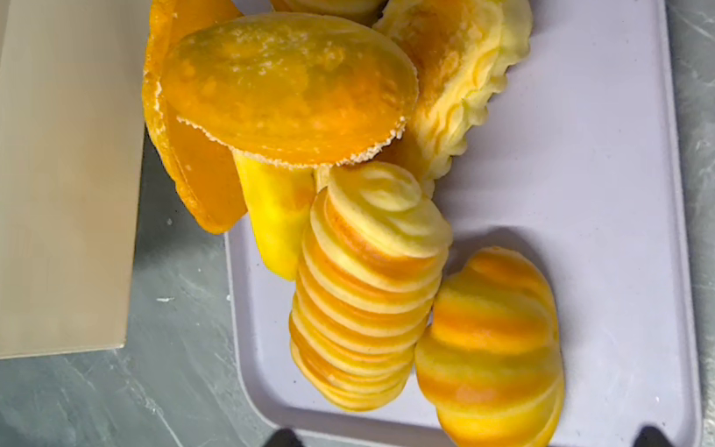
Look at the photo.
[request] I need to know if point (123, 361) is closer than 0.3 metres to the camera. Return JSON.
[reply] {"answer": false}
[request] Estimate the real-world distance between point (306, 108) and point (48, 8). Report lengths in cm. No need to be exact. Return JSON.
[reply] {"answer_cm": 22}
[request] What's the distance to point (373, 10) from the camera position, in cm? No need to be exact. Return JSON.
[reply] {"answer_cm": 27}
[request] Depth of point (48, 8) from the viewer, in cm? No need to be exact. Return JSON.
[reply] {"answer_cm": 36}
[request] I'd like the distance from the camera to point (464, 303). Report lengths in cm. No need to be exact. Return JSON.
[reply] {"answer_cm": 26}
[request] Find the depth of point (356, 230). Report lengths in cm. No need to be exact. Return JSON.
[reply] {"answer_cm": 24}
